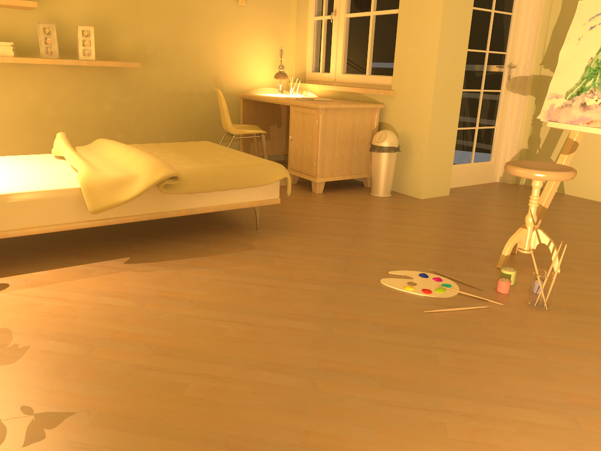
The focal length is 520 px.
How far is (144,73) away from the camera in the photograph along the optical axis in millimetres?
4709

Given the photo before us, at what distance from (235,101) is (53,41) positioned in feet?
5.76

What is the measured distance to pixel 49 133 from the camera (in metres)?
4.40

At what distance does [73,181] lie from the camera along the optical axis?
2.66 m

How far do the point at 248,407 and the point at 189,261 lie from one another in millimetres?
1272

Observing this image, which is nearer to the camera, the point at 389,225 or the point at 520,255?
the point at 520,255

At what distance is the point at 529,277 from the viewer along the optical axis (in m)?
2.69

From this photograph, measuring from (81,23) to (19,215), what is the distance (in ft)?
8.34

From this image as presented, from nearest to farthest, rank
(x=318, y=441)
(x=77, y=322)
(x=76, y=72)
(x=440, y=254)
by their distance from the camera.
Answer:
(x=318, y=441)
(x=77, y=322)
(x=440, y=254)
(x=76, y=72)

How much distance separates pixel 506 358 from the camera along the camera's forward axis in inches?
75.0

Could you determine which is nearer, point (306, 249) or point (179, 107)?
point (306, 249)

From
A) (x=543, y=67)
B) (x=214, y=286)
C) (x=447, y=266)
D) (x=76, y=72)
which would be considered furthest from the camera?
(x=543, y=67)

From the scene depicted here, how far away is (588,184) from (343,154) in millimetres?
2152

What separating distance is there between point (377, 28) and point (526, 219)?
2.58 metres

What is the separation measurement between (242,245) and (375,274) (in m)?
0.81

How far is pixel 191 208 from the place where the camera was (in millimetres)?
2921

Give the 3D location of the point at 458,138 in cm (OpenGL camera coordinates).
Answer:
(141, 77, -464)

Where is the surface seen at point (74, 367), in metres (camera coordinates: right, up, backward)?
(-0.75, -0.47, -1.73)

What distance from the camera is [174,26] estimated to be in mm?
4751

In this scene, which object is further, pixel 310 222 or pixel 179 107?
pixel 179 107

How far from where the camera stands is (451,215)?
382cm

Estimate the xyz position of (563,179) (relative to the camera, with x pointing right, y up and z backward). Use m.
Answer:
(1.30, 0.23, -2.58)

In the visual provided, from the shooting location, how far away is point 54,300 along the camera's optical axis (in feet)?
7.25
